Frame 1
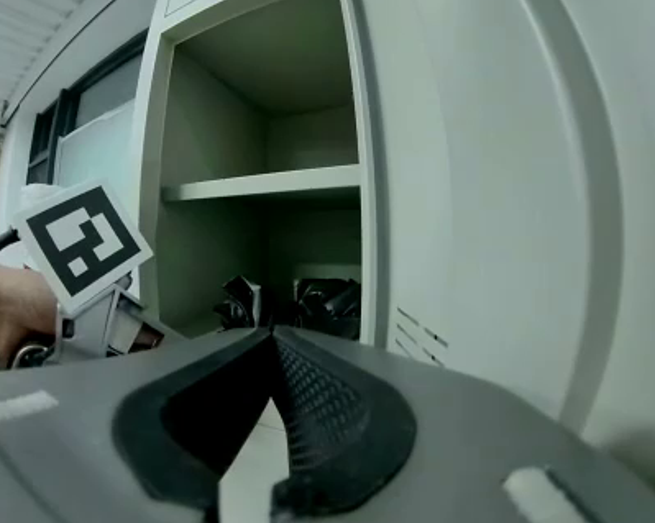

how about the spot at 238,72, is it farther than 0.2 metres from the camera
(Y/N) Y.
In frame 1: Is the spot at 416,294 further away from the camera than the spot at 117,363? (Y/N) Y.
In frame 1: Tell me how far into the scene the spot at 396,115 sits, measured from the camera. The depth is 0.144 metres.
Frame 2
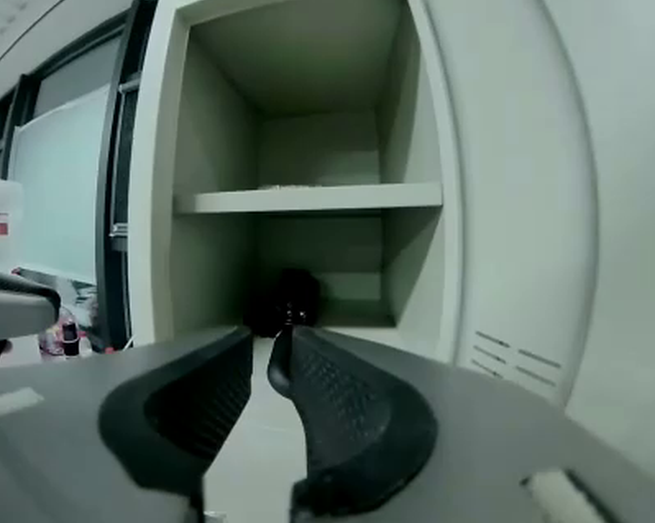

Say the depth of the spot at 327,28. I'd say 0.229 metres.
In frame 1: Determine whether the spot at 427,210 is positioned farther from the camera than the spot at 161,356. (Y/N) Y.
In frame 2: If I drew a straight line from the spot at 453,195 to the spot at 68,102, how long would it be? Around 2.272 metres.
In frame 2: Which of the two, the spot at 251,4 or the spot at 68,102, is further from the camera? The spot at 68,102 is more distant.
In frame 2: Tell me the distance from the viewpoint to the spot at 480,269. Its depth is about 0.170 metres.
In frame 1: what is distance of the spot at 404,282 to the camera About 0.161 metres.
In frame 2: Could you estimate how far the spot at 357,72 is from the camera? 0.350 metres from the camera.
